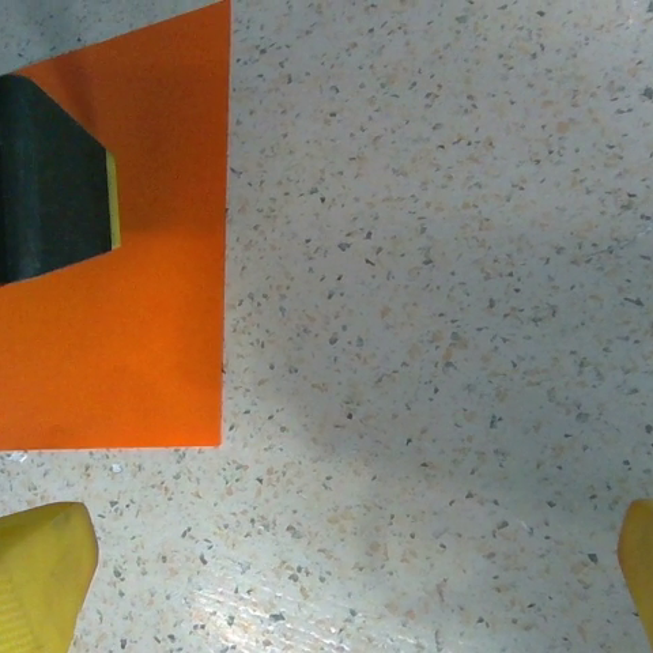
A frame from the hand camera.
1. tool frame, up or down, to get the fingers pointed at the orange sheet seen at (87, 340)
Down
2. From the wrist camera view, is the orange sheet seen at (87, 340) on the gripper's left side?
Yes
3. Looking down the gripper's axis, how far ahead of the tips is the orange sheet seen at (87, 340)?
Approximately 13.4 cm
